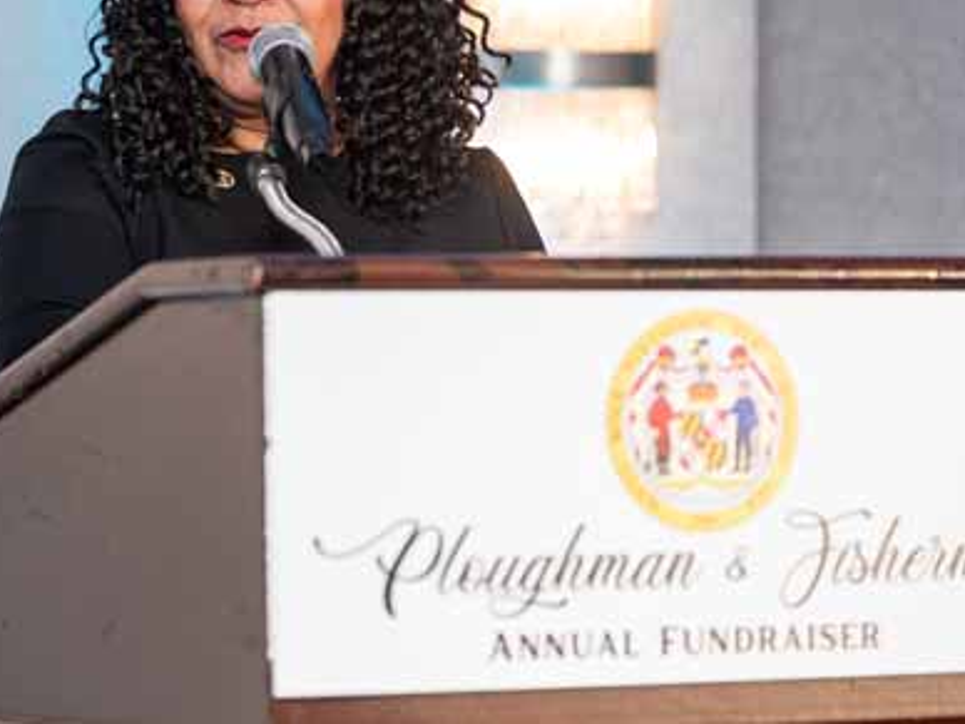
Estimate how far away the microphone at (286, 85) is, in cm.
369.1
